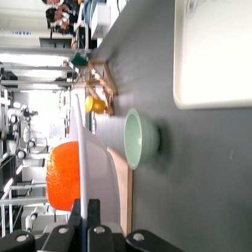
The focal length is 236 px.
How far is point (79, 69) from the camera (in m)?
1.157
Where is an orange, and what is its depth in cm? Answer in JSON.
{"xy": [62, 175], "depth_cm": 19.9}
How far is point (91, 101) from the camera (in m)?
0.987
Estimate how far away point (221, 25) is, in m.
0.324
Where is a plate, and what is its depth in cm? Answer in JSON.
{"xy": [97, 169], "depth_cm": 18.1}
